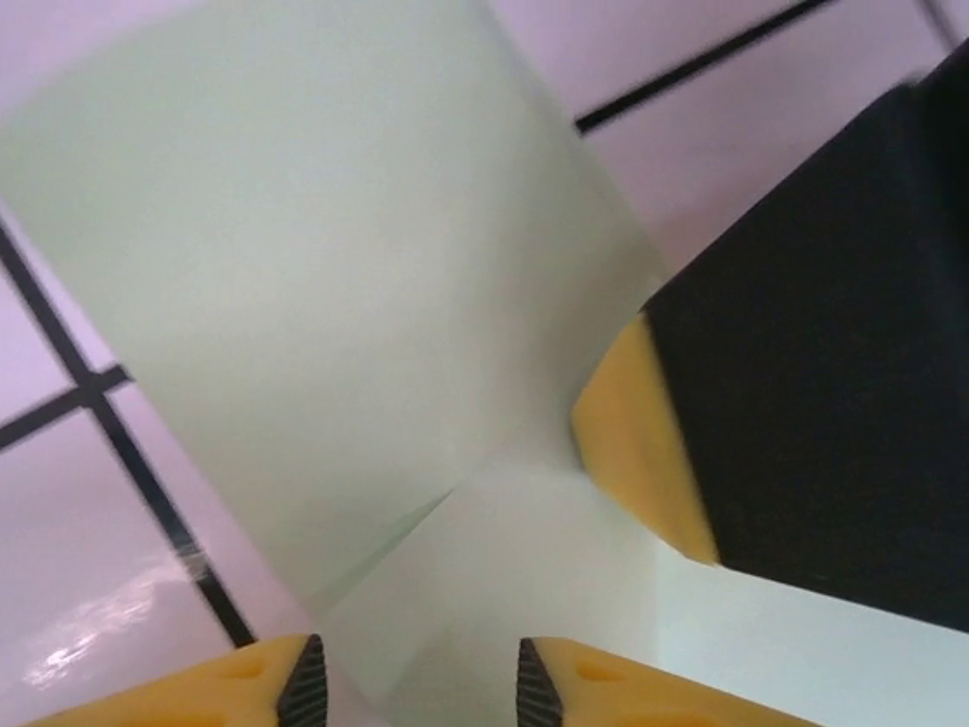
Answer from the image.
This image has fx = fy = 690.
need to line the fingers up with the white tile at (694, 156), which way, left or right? Right.
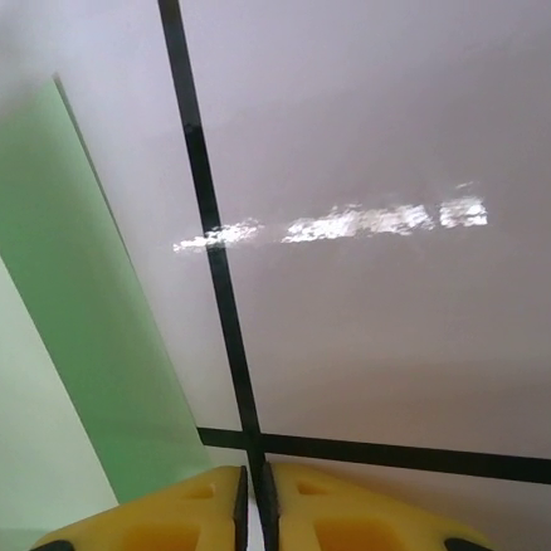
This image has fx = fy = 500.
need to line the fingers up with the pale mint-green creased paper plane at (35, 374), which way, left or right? Left.
